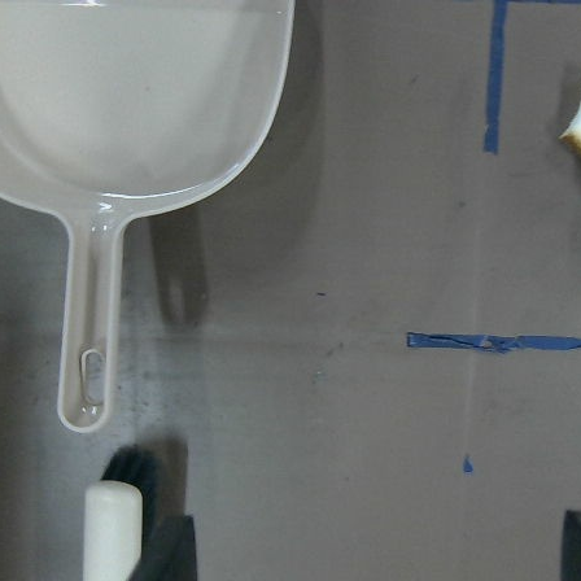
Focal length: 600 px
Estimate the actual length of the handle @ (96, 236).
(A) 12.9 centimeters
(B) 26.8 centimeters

A

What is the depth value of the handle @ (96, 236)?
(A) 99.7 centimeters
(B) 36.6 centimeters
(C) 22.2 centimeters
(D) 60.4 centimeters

B

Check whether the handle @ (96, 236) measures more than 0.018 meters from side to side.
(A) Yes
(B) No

A

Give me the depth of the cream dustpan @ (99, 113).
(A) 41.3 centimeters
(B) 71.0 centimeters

A

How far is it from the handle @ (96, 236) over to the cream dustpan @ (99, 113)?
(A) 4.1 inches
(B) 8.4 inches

A

